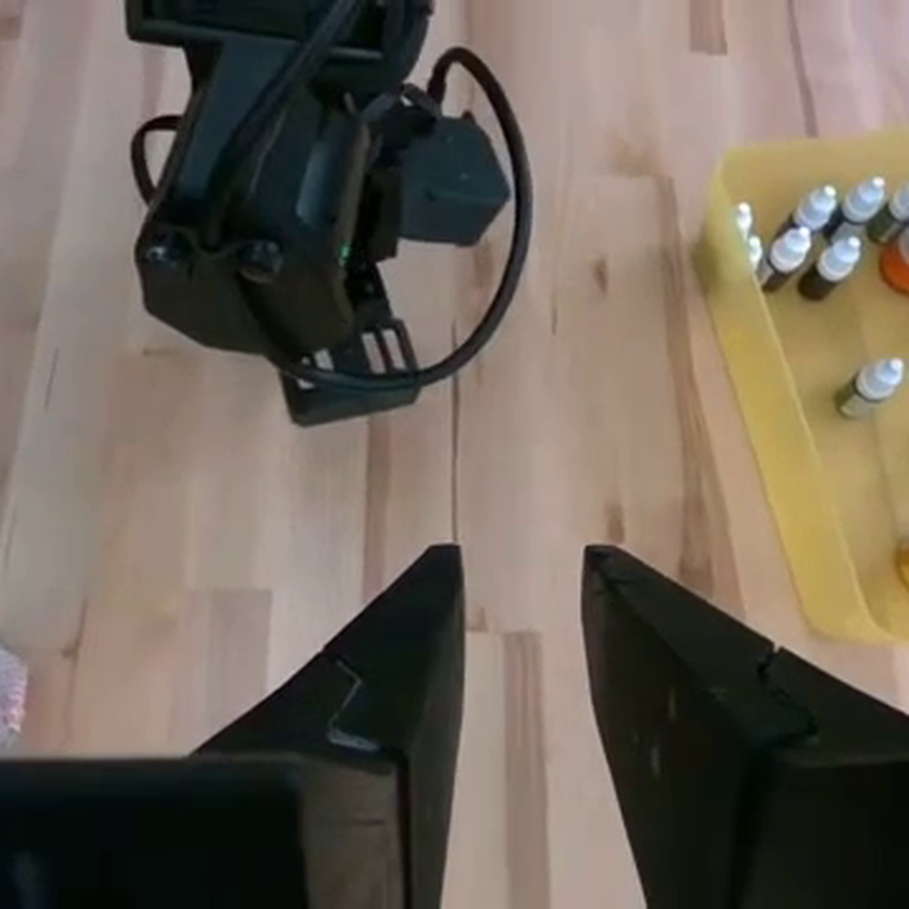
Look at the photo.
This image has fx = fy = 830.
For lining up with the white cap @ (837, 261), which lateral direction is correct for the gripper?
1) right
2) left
1
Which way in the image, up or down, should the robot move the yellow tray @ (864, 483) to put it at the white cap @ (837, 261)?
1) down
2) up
2
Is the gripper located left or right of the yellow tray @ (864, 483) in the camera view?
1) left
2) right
1
